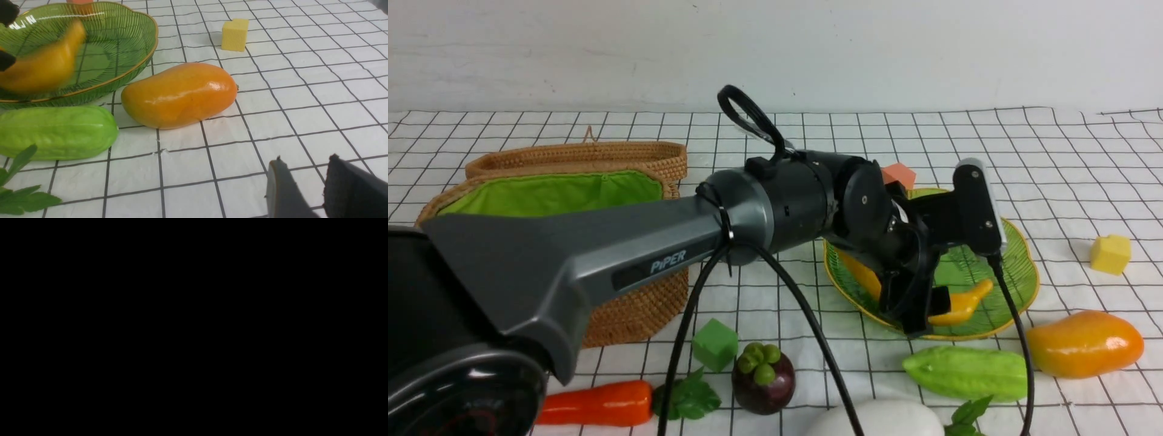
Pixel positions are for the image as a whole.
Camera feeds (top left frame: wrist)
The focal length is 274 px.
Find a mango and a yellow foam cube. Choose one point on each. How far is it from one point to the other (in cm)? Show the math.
Mango: at (179, 93), depth ≈ 26.7 cm
Yellow foam cube: at (234, 33), depth ≈ 40.1 cm
Difference across the image ≈ 12.0 cm
Depth difference = 40.1 − 26.7 = 13.4 cm
Total distance = √(difference across the image² + depth difference²) = √(12.0² + 13.4²) = 18.0 cm
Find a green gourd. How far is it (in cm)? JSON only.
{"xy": [57, 133], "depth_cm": 23.7}
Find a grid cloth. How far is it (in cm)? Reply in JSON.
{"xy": [272, 99], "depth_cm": 33.3}
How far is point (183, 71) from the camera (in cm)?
28.2
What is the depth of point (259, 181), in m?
0.246
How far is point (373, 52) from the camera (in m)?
0.414
